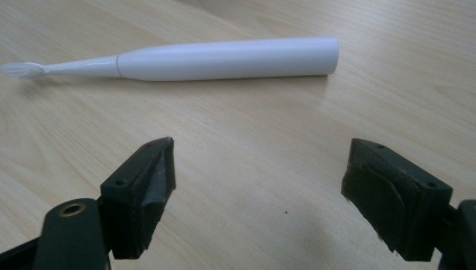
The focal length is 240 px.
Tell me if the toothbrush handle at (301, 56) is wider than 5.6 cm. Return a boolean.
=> false
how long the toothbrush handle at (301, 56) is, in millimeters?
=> Approximately 149 mm.
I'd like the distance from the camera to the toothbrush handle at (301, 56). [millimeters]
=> Its depth is about 163 mm.
